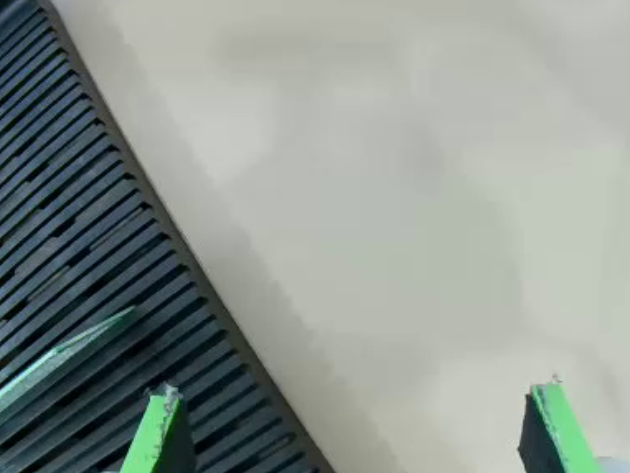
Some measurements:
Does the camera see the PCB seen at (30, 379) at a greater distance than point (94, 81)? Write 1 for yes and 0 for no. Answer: 0
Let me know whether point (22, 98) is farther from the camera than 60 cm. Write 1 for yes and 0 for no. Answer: 0
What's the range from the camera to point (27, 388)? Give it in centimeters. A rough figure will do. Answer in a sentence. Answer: The depth is 24 cm.
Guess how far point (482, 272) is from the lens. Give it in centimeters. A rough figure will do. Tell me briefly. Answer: Looks like 24 cm.
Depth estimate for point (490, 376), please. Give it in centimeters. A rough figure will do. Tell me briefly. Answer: Approximately 23 cm.
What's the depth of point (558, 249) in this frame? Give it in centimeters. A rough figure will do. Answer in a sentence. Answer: The depth is 23 cm.
